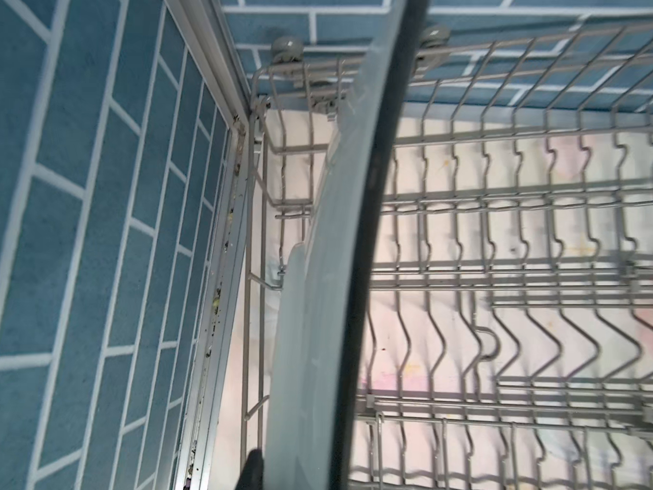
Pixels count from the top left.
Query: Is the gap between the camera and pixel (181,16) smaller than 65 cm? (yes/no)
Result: Yes
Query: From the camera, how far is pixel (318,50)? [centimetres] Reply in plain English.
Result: It's 33.0 cm away.
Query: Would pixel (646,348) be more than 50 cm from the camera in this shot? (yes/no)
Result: No
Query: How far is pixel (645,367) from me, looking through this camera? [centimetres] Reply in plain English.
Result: Close to 32.3 cm.
